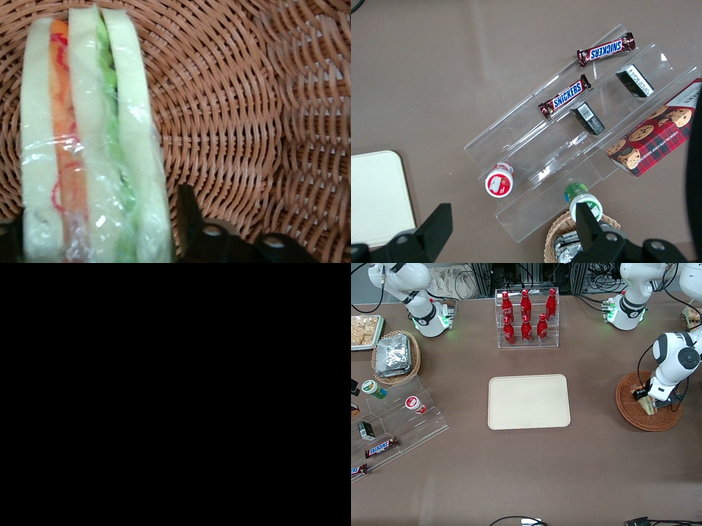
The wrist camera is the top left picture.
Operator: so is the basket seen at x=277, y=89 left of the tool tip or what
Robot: no
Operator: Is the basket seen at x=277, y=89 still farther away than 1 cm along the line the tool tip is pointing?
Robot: yes
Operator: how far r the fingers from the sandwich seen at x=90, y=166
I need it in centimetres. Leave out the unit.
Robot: 6.1
